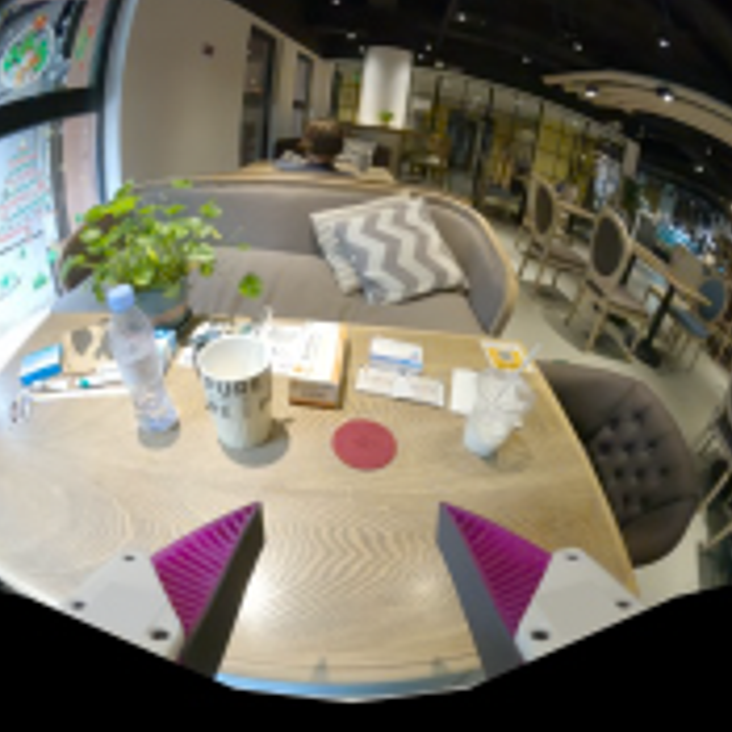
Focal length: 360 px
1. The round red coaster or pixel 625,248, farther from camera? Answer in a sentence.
I'd go with pixel 625,248.
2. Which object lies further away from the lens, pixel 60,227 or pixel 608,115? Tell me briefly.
Probably pixel 608,115.
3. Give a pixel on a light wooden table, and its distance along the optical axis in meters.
366,533, 0.40 m
